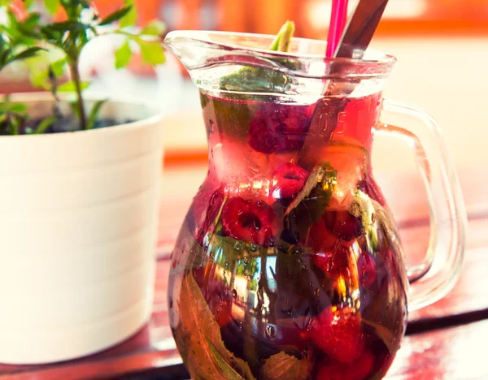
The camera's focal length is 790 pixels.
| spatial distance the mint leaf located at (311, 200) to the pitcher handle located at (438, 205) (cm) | 7.5 |
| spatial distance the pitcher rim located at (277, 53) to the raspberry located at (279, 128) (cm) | 3.0 |
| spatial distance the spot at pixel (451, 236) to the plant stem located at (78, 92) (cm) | 18.6 |
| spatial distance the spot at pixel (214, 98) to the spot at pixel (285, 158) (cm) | 3.7 |
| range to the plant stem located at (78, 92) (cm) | 38.2 |
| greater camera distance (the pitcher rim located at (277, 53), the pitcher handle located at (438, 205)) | pitcher handle |
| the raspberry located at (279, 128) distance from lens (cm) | 29.8 |
